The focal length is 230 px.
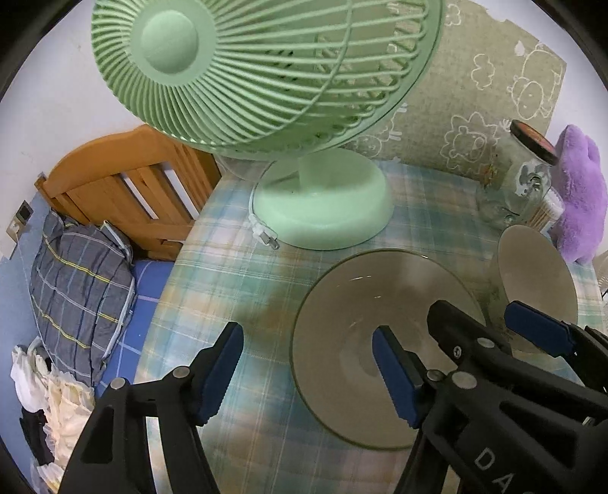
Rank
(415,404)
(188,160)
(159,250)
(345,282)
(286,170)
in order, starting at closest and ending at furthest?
(415,404) → (345,282) → (286,170) → (188,160) → (159,250)

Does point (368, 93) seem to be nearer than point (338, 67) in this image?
No

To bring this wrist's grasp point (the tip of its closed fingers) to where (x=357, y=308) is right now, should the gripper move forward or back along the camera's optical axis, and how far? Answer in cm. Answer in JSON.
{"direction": "forward", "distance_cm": 2.8}

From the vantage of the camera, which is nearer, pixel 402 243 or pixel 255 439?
pixel 255 439

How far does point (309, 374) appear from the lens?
0.124 m

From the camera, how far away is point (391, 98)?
8.8 cm

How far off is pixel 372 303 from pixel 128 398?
0.153 m

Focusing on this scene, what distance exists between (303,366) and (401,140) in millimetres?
321

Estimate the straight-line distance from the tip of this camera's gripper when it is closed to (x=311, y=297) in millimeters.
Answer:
18

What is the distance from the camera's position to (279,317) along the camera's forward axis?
205mm

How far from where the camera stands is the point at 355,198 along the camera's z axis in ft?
0.802

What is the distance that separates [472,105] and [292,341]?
353 mm

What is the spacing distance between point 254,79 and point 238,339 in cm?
12.0

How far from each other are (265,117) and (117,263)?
0.731 meters

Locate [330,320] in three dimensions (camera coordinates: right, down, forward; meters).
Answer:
(0.016, 0.036, 0.148)

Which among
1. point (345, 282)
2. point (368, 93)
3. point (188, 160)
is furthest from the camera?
point (188, 160)

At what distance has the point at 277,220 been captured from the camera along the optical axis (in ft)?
0.803

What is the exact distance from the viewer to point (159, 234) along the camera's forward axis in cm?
58.9

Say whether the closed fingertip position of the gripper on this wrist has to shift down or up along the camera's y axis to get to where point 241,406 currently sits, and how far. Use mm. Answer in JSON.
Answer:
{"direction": "down", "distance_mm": 84}

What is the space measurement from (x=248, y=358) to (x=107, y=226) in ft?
2.432

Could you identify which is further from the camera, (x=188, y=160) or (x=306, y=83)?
(x=188, y=160)

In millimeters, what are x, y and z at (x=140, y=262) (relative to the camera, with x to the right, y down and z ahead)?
(-554, -9, 636)

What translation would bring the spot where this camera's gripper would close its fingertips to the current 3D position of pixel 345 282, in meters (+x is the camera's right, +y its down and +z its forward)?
(0.025, -0.024, 0.020)

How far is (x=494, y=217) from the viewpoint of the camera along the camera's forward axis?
0.221 metres

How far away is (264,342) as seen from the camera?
0.195 meters

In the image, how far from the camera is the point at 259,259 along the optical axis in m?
0.239

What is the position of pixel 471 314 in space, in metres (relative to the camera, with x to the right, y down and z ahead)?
(0.109, 0.032, 0.125)
